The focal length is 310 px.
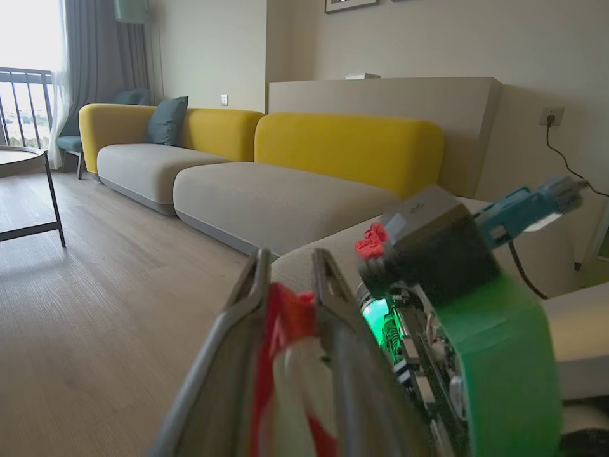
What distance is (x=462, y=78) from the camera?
54.29 inches

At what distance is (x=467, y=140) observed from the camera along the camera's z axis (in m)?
1.44

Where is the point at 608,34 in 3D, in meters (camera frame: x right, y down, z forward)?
(1.260, -0.801, 1.195)

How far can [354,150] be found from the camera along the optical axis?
4.866 ft

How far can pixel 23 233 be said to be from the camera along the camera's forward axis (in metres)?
1.27

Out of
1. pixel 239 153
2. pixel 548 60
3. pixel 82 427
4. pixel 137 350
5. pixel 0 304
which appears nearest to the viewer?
pixel 82 427

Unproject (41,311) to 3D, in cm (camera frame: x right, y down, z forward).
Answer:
(-85.5, 27.2, 98.2)

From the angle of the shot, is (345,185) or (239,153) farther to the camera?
(239,153)

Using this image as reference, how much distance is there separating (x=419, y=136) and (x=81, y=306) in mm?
1420

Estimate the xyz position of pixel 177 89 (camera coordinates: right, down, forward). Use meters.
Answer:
(-1.216, -1.340, 2.907)

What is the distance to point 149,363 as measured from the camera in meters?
0.83

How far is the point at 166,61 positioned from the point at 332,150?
2.33 metres

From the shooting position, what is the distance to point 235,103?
2.44 m

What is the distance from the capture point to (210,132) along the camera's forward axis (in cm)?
215.9

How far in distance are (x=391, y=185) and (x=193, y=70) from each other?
2.23 m

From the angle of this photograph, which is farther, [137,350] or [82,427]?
[137,350]

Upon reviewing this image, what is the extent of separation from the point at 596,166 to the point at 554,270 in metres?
1.06

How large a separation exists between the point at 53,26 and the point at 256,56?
6.360ft

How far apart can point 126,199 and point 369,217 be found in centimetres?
174.6

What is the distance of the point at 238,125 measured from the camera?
6.483 ft

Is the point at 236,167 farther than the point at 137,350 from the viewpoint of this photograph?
Yes

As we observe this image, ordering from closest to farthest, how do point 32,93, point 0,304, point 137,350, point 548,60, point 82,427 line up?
point 82,427, point 137,350, point 0,304, point 548,60, point 32,93

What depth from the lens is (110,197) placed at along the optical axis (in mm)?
2115
